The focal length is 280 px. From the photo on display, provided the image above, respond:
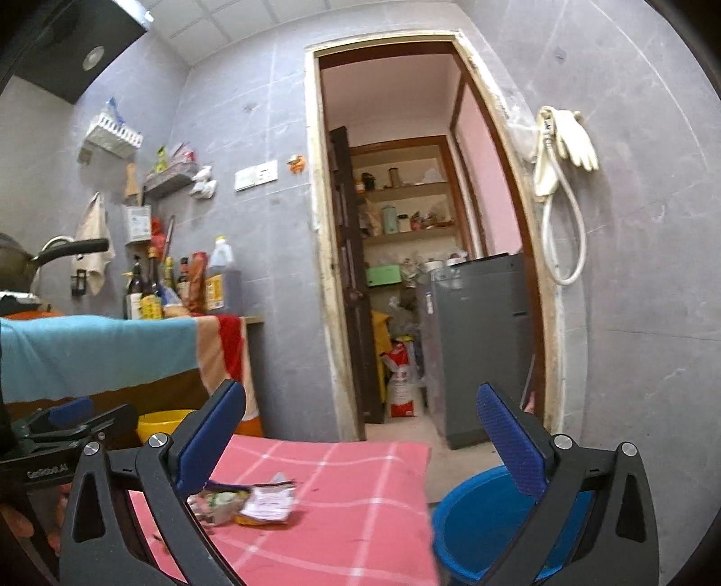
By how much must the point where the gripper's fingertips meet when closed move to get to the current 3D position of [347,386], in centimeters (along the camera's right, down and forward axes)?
(-3.2, 22.8, 70.1)

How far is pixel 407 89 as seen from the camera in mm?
1587

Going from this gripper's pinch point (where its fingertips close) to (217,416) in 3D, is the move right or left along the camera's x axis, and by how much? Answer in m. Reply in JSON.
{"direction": "left", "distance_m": 0.050}

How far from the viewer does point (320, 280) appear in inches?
32.67

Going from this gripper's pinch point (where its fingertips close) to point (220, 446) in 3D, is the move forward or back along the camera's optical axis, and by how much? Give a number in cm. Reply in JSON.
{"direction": "back", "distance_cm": 5.0}

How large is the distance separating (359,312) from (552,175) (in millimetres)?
1249

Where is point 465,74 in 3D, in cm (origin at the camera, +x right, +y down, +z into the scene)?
(48.1, -101.2, 85.5)

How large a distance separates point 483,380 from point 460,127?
1.695 meters

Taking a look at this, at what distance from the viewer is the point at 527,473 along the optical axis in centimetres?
6.1

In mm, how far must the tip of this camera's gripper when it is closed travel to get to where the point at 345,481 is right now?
268

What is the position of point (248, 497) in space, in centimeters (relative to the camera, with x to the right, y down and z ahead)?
(-12.2, 22.1, 23.4)

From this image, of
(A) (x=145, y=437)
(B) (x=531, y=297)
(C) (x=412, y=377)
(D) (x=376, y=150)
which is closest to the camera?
(A) (x=145, y=437)

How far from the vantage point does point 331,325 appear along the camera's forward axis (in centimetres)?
82.5

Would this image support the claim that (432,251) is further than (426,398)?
Yes

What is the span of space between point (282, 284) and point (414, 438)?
105.3 cm

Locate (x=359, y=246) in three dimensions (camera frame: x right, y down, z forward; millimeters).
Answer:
(11, -329, 1673)

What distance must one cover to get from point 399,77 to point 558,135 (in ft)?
4.820

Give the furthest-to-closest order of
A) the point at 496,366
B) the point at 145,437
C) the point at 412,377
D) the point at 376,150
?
1. the point at 376,150
2. the point at 412,377
3. the point at 496,366
4. the point at 145,437

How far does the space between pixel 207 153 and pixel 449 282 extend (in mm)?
1167

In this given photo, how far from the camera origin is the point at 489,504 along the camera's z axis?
0.343 m

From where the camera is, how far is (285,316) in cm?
83.9

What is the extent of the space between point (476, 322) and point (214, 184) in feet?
3.908

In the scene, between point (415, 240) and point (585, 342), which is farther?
point (415, 240)

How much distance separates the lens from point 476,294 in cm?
111.0

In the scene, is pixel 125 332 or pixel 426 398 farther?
pixel 426 398

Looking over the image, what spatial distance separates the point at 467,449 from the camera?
1.082 meters

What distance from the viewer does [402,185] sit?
2.058m
